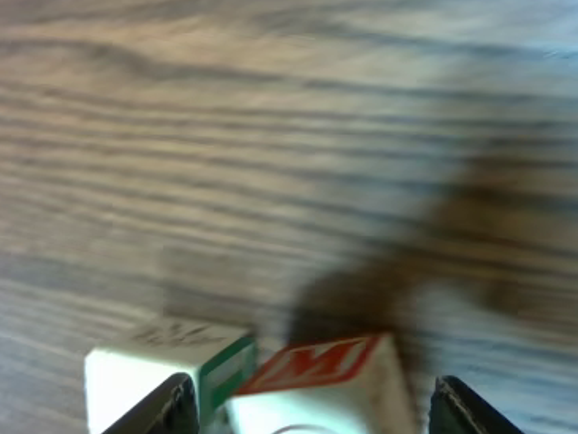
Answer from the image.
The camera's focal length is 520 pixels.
| viewer distance to the white-and-red printed wooden cube located at 323,407 | 10.0 cm |
| estimated depth of the point at 431,277 | 12.0 cm |
| closer to viewer the point at 543,277 vs the point at 186,73 | The point at 543,277 |
| depth to the point at 2,171 | 17.0 cm |
| greater camera distance (the point at 512,163, the point at 181,45) | The point at 181,45 |
| sensor-to-point at 372,60 distance | 11.9 cm |
| point-to-point distance the point at 186,73–the white-and-red printed wooden cube located at 323,407 | 9.2 cm |
